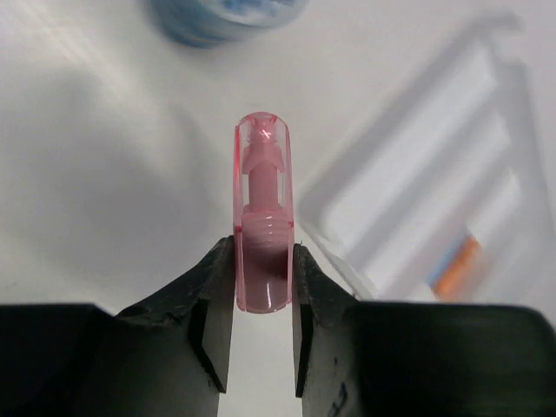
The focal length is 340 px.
Q: how far the spot at x=272, y=165 from the spot at x=373, y=163
Use centimetres. Round it. Number only.
A: 20
Q: How far is the spot at x=405, y=164 to the blue-white roll @ x=227, y=13? Use centimetres. Round it. Number only.
A: 24
Q: How far away from the viewer does the spot at x=554, y=259 sit? Use centimetres. Round it. Number only.
A: 62
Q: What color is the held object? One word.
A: Pink
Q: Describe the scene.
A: Two dark gripper fingers hold a clear, pink-tinted tube-like object upright in the middle of the view. Behind it is a blurry pale surface with a white compartmented tray on the right, which has a small orange and blue item in it. Part of a round bluish object shows at the top.
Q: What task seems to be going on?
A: Moving a small pink item, perhaps into the tray
Q: In this picture, how far from the camera is the blue-white roll @ x=227, y=13? Use centimetres. Round it. Number only.
A: 14
